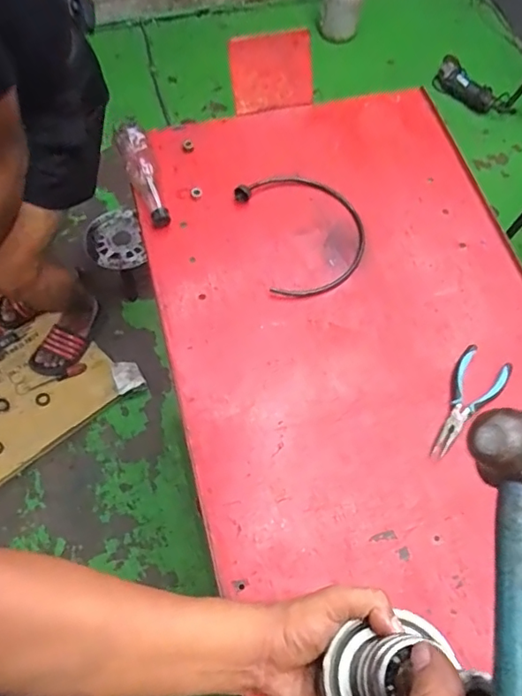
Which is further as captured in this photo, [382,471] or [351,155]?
[351,155]

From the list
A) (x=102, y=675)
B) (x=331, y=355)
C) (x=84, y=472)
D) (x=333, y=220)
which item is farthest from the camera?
(x=84, y=472)

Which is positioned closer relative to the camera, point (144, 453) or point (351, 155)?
point (351, 155)

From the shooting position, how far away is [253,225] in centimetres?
97.0

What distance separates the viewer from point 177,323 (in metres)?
0.86

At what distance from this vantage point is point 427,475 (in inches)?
30.10

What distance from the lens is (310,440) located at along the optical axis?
30.90 inches

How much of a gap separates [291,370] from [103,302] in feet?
3.12

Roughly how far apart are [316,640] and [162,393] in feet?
3.81

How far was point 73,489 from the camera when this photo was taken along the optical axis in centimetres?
138.0

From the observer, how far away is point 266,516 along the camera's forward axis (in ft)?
2.40

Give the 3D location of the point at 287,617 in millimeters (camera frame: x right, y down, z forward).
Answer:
(20, 203, 405)

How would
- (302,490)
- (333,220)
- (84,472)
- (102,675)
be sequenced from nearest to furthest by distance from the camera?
(102,675)
(302,490)
(333,220)
(84,472)

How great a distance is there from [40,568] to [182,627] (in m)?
0.11

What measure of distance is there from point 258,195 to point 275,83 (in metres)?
0.23

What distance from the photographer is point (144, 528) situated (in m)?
1.33

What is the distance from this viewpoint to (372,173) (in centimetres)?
102.4

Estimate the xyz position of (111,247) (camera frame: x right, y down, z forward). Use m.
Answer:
(-0.419, -0.278, 1.584)

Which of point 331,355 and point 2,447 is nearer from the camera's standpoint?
point 331,355

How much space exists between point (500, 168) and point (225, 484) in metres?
1.70

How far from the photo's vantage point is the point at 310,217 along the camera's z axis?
0.98 metres

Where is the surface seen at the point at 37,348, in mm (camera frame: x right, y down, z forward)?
(-620, 2, 1535)

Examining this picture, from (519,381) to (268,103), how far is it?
673mm
